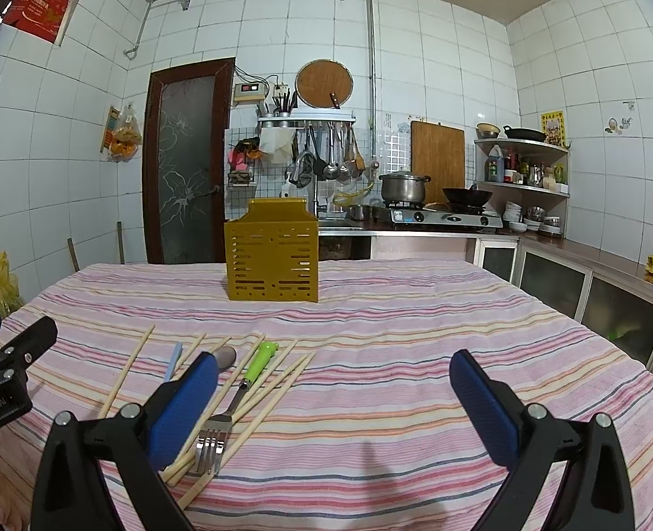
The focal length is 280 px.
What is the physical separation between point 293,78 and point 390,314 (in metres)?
1.753

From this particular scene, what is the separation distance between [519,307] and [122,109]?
7.863ft

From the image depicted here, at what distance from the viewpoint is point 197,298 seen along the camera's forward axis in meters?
0.452

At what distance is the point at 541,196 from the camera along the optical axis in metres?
1.597

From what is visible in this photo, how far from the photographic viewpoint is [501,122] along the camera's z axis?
1731 millimetres

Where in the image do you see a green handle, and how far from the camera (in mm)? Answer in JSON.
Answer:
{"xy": [258, 363], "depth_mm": 270}

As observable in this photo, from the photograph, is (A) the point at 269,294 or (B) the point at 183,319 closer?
(B) the point at 183,319

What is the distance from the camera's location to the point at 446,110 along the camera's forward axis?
66.15 inches

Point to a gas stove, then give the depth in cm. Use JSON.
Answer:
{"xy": [445, 218], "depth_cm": 134.7}

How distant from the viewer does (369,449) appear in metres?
0.170

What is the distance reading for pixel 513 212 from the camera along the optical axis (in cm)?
170.3

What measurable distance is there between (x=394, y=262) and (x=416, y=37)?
1978mm

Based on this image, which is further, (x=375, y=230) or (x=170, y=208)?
(x=170, y=208)

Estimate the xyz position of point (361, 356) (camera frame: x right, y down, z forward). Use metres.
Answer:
(0.038, 0.100, 0.296)

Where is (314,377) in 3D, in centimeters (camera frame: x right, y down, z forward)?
(-1.2, 10.9, 26.0)

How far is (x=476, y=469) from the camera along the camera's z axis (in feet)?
0.443

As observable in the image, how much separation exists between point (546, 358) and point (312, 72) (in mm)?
1903

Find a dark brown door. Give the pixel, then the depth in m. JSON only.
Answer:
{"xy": [186, 162], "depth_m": 1.623}

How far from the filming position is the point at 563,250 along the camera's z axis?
103.3 cm

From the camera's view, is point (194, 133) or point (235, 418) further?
point (194, 133)
